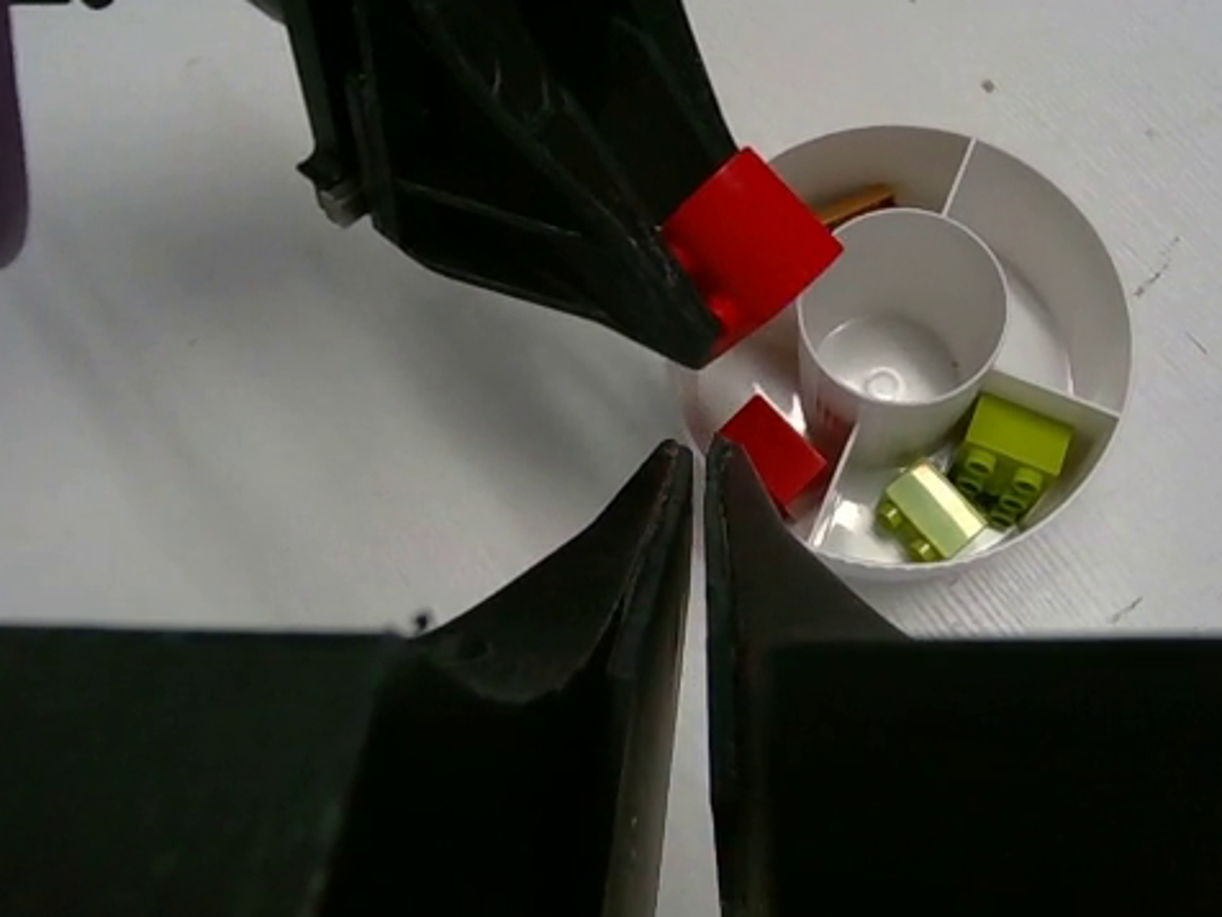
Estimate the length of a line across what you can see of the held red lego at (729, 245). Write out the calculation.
Physical size ≈ 3.2 cm
Edge pixels: (688, 201), (785, 306)
Size in the image = √((785 − 688)² + (306 − 201)²) = 143 px
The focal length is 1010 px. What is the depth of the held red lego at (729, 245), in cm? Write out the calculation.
Distance from the camera = focal length × physical size ÷ size in the image = 1010 × 3.2 ÷ 143 = 22.6 cm
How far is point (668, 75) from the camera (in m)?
0.226
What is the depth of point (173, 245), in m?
0.453
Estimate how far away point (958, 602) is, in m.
0.383
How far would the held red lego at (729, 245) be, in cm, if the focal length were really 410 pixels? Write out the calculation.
Distance from the camera = focal length × physical size ÷ size in the image = 410 × 3.2 ÷ 143 = 9.2 cm
